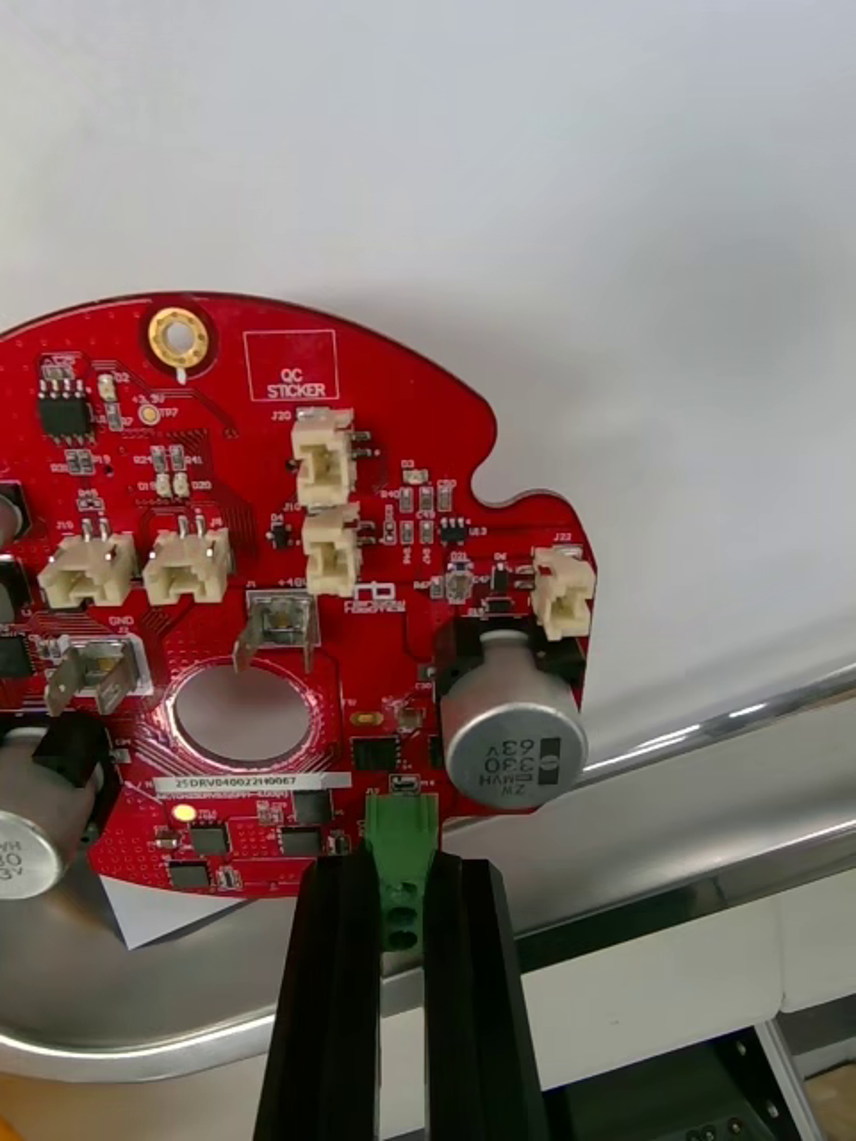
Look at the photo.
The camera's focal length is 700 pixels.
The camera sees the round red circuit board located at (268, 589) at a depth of 10 cm.
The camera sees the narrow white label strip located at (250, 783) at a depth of 11 cm.
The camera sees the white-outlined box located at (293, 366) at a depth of 9 cm.
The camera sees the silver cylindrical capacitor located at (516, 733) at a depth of 9 cm.
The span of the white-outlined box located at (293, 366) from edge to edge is 1 cm.
